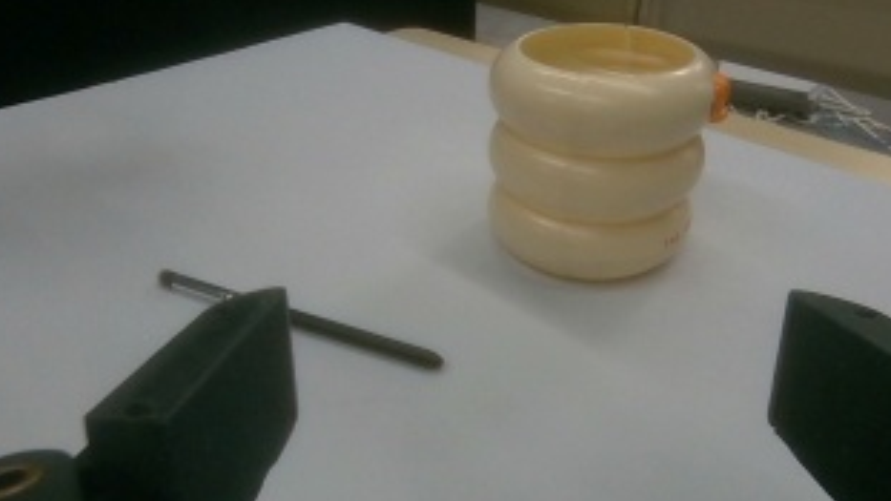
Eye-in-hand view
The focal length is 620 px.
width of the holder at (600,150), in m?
~0.094 metres.
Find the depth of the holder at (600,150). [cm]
~25.2 centimetres.
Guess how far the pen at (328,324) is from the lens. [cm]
~26.8 centimetres.
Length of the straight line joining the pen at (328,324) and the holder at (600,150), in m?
~0.136 metres.
